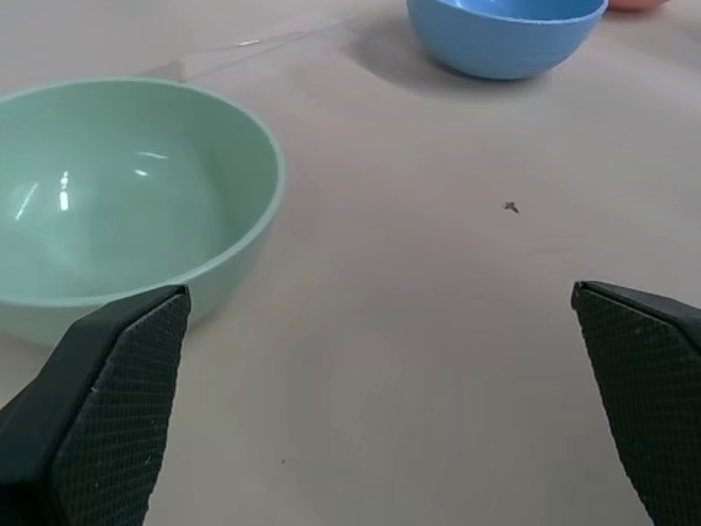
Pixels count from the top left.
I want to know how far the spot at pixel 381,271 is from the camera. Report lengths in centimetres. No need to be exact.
26 centimetres, roughly.
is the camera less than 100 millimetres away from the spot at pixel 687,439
Yep.
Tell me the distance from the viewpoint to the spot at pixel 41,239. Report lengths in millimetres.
Somewhere near 245 millimetres.
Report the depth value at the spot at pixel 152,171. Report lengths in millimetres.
Somewhere near 271 millimetres.
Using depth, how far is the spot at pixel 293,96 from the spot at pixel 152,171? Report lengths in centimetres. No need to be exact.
They're about 13 centimetres apart.
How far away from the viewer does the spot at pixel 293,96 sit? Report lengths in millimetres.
I'd estimate 373 millimetres.
